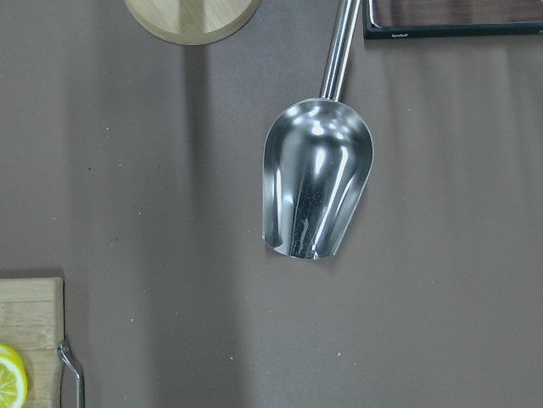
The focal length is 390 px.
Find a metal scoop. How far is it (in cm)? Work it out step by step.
Pixel: (319, 146)
Opposite edges: (271, 129), (367, 129)
Size in the image = 367 - 271 = 96 px
Physical size ~ 8.4 cm
Distance = focal length * physical size / size in the image = 390 * 8.4 / 96 = 34.1 cm
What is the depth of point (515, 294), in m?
0.37
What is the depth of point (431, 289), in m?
0.37
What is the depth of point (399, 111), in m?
0.39
